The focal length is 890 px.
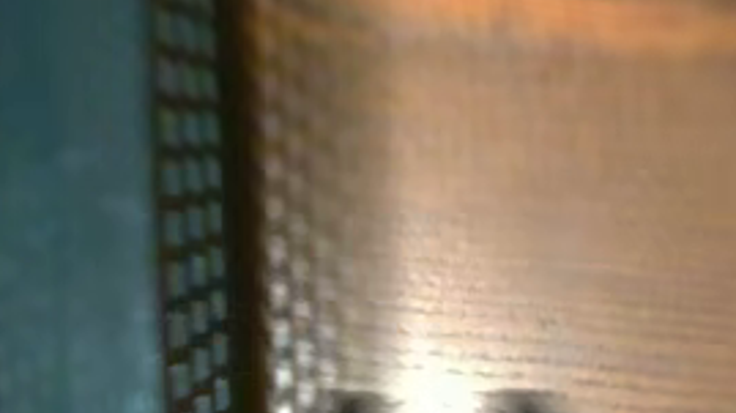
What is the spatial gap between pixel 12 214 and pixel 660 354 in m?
0.196

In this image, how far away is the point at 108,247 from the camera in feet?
0.903

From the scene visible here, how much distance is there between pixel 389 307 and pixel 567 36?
3.64 inches

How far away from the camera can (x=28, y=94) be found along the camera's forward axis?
0.899 ft

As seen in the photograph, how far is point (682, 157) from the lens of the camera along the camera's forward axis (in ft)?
0.782

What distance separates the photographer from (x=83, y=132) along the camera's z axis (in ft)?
0.894

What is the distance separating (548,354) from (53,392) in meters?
0.150

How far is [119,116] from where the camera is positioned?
27.0cm

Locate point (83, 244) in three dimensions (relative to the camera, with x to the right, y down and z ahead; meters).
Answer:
(-0.085, 0.011, 0.276)

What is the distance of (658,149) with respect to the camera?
24.0 cm

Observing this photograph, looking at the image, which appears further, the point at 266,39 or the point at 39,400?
the point at 39,400

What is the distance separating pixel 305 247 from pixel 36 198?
0.084m

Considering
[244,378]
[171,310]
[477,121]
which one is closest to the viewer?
[171,310]

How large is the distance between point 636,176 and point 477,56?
5.6cm

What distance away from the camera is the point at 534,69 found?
24.5 cm

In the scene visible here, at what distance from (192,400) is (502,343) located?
3.37 inches

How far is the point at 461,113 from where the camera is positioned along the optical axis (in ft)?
0.823

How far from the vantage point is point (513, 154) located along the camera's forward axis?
0.816 feet

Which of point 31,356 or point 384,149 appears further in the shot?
point 31,356

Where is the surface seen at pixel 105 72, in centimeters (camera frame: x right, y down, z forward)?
(-7.8, -4.1, 27.0)

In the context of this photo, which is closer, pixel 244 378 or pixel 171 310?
pixel 171 310

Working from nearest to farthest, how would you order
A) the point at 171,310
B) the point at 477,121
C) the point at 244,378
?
the point at 171,310 → the point at 477,121 → the point at 244,378

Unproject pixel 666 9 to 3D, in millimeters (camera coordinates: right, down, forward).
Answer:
(82, -54, 236)
